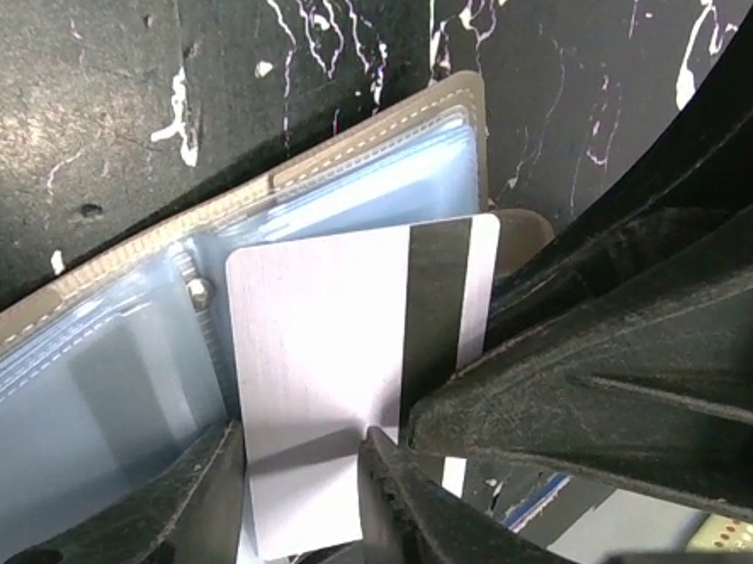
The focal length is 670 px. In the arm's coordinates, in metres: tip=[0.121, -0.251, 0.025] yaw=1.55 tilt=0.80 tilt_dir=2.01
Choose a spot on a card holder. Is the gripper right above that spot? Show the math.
Card holder: at (43, 417)
Where the gripper would land: (297, 439)
Error right in the image ≈ -0.050 m
Error up in the image ≈ 0.026 m
Image right, in the arm's axes = (cos(yaw), sin(yaw)) = (cos(1.55), sin(1.55)) = (0.021, 1.000)
Image up, in the arm's axes = (-sin(yaw), cos(yaw)) = (-1.000, 0.021)
Move = error right × image right + error up × image up = -0.050 × (0.021, 1.000) + 0.026 × (-1.000, 0.021) = (-0.027, -0.049) m
Goal = tip + move = (0.121, -0.251) + (-0.027, -0.049) = (0.094, -0.300) m
Length of the move = √((-0.027)² + (-0.049)²) = 0.056 m
Lined up (within 0.02 m)? 0.056 ≥ 0.02, so no
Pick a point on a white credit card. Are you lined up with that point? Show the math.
White credit card: at (349, 323)
Where the gripper would land: (297, 439)
Error right in the image ≈ 0.007 m
Error up in the image ≈ 0.030 m
Image right, in the arm's axes = (cos(yaw), sin(yaw)) = (cos(1.55), sin(1.55)) = (0.021, 1.000)
Image up, in the arm's axes = (-sin(yaw), cos(yaw)) = (-1.000, 0.021)
Move = error right × image right + error up × image up = 0.007 × (0.021, 1.000) + 0.030 × (-1.000, 0.021) = (-0.030, 0.008) m
Goal = tip + move = (0.121, -0.251) + (-0.030, 0.008) = (0.091, -0.243) m
Length of the move = √((-0.030)² + 0.008²) = 0.031 m
Lined up (within 0.02 m)? 0.031 ≥ 0.02, so no
